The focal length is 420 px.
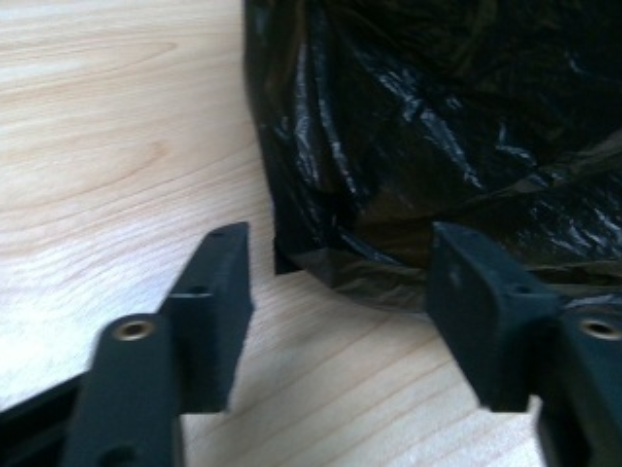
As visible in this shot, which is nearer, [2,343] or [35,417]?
[35,417]

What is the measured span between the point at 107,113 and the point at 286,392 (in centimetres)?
12.9

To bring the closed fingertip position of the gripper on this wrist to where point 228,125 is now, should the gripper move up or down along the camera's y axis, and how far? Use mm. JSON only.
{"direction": "up", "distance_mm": 53}

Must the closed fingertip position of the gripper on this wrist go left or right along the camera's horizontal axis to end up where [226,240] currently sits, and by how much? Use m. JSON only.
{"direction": "left", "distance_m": 0.025}

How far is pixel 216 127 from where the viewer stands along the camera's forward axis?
0.175 m

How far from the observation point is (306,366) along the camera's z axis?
0.131 meters

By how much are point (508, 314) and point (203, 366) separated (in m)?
0.053

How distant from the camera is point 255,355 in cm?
13.0

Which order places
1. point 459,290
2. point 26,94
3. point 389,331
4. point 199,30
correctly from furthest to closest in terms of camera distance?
point 199,30, point 26,94, point 389,331, point 459,290

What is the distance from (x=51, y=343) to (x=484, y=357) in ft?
0.382

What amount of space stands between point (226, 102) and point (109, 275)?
91 millimetres

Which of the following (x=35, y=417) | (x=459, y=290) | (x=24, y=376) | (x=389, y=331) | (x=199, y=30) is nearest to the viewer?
(x=35, y=417)

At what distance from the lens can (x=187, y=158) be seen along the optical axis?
0.538 feet

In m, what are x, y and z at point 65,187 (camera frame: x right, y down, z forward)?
(-0.088, -0.016, 0.148)

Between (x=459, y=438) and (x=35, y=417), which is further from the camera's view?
(x=459, y=438)

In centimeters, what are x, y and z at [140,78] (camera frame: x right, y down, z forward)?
(-7.5, -6.8, 18.3)

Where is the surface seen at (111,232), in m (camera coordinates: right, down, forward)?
(-0.068, 0.000, 0.142)

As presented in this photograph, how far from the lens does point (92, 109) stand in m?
0.169

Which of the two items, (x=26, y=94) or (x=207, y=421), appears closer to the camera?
(x=207, y=421)

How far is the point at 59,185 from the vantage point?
147mm

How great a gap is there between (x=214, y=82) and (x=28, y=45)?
8.3 cm

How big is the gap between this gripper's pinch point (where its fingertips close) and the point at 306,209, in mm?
17

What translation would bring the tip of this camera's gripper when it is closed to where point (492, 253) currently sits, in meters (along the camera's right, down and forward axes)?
(0.030, -0.004, -0.029)

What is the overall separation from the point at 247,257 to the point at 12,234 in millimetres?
92

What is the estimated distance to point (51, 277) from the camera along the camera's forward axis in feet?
0.428

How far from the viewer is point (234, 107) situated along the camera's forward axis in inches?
7.20

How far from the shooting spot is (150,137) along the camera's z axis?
0.166 m
